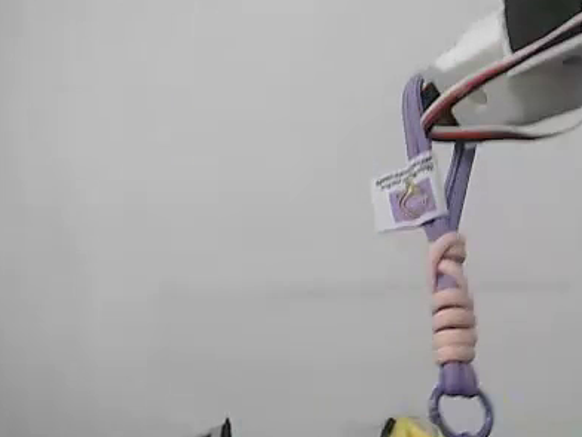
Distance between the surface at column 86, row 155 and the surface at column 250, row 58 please Looks like 20.0in.
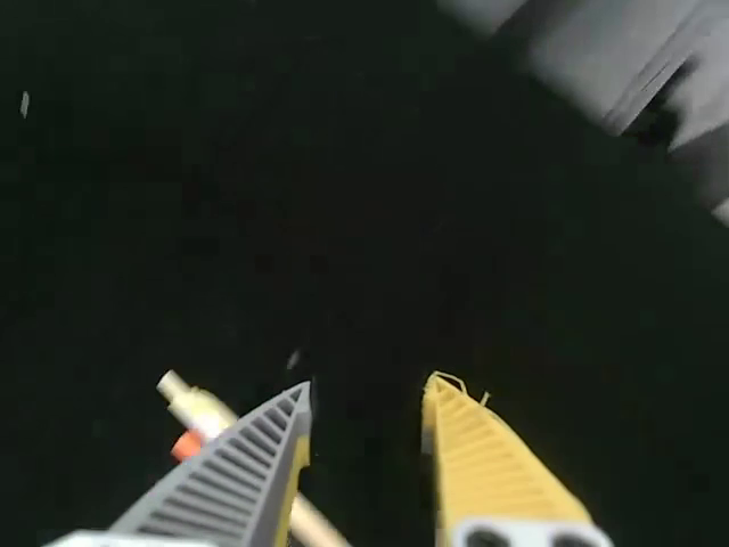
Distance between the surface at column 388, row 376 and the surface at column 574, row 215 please Looks like 7.0in.
